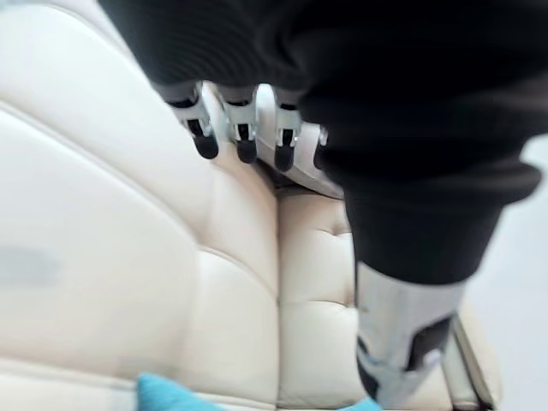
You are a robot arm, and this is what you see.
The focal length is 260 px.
How far would I have to move to get from the spot at pixel x=338, y=398 to the spot at pixel x=499, y=158 in a straight line in centimetres? Round it.
Answer: I'd say 55 centimeters.
distance from the spot at pixel x=128, y=34 to the spot at pixel x=368, y=354 in centimetres? Round it.
Answer: approx 12 centimeters
The spot at pixel x=338, y=398 and the spot at pixel x=199, y=87: which is further from the camera?
Answer: I think the spot at pixel x=338, y=398.
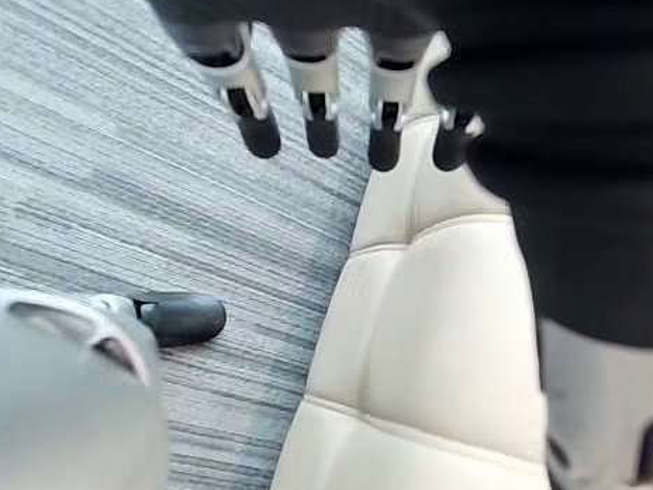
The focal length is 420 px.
How far would I have to move to get from the spot at pixel x=189, y=383 to the spot at pixel x=619, y=416 in a straight line in centimetres? Round it.
Answer: I'd say 53 centimeters.
distance from the spot at pixel x=283, y=323 to the spot at pixel x=534, y=387 in centimetres? Round it.
Answer: approx 37 centimeters
The spot at pixel x=470, y=245 and the spot at pixel x=189, y=383: which is further from the camera?
Answer: I think the spot at pixel x=189, y=383.
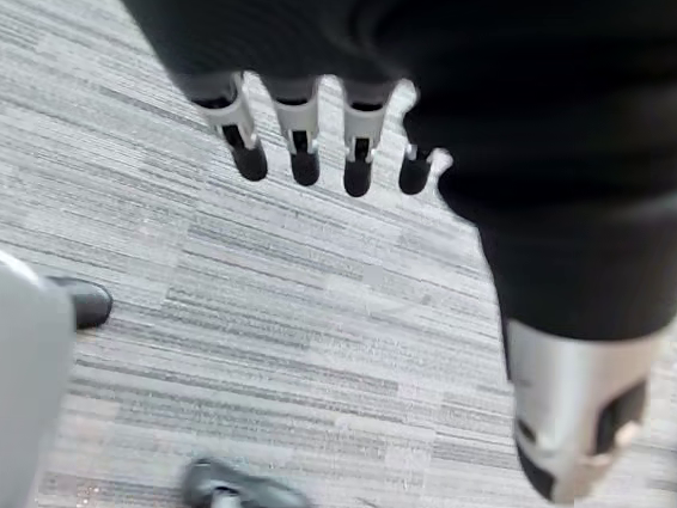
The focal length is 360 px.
How far would I have to move to get from the spot at pixel x=462, y=71 to the spot at pixel x=664, y=374 in a straight line in centimetres? Round it.
Answer: I'd say 97 centimeters.
distance from the spot at pixel x=345, y=17 to the spot at pixel x=635, y=25 in centimetres? Round it.
Answer: approx 6 centimeters
The spot at pixel x=635, y=25 and the spot at pixel x=482, y=306: which is further from the camera?
Answer: I think the spot at pixel x=482, y=306.
